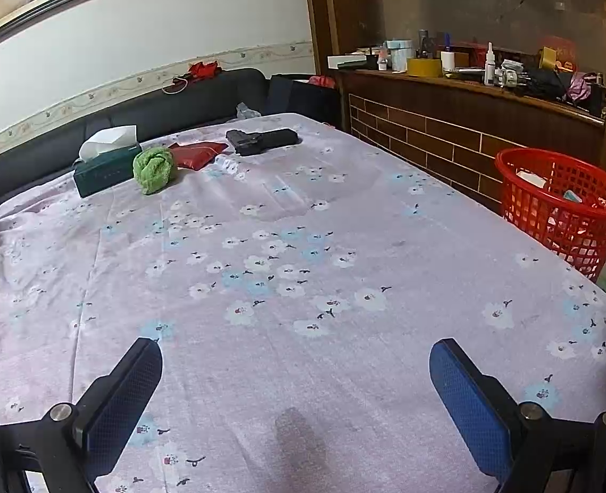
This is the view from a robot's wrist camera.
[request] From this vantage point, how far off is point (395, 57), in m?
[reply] approx. 0.955 m
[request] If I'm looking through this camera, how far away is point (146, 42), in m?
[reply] approx. 1.389 m
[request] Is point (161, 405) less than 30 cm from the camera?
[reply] yes
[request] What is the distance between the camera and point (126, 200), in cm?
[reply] approx. 45.4 cm
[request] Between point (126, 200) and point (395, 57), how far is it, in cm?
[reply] approx. 96.3 cm
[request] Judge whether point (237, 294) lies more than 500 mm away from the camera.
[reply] no
